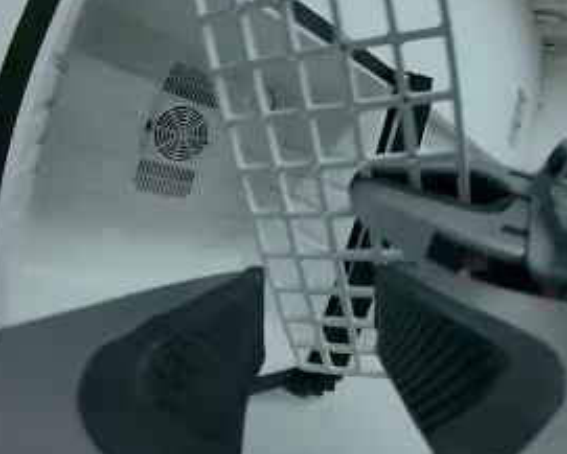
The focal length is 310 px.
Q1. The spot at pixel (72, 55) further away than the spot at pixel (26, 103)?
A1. yes

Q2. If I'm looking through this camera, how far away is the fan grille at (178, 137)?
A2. I'd estimate 44.9 cm.

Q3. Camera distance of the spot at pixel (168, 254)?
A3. Somewhere near 52.0 cm.

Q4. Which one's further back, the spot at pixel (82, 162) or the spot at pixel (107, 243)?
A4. That would be the spot at pixel (107, 243).

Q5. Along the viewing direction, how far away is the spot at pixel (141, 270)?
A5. That's 50.5 cm.

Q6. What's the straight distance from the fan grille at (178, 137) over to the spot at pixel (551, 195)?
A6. Around 44.8 cm.

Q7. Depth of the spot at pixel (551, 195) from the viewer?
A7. Its depth is about 12.8 cm.

